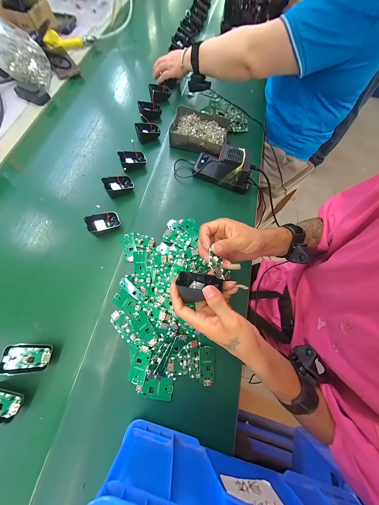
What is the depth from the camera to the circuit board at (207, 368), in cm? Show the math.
Opposite edges: (206, 345), (206, 386)
True span across the view ≈ 7.8 cm
Span in the image = 386 - 345 = 41 px
Focal length ≈ 160 px
Depth = focal length · true span / span in the image = 160 · 7.8 / 41 = 30.4 cm
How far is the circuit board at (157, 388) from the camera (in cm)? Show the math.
Opposite edges: (136, 387), (173, 392)
True span across the view ≈ 6.7 cm
Span in the image = √((173 - 136)² + (392 - 387)²) = 37 px
Depth = focal length · true span / span in the image = 160 · 6.7 / 37 = 29.0 cm
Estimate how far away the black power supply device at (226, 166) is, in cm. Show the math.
Opposite edges: (198, 155), (250, 174)
True span across the view ≈ 14.3 cm
Span in the image = √((250 - 198)² + (174 - 155)²) = 55 px
Depth = focal length · true span / span in the image = 160 · 14.3 / 55 = 41.6 cm
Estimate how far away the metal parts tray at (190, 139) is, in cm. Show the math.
Opposite edges: (170, 125), (226, 140)
True span across the view ≈ 16.7 cm
Span in the image = √((226 - 170)² + (140 - 125)²) = 58 px
Depth = focal length · true span / span in the image = 160 · 16.7 / 58 = 46.1 cm
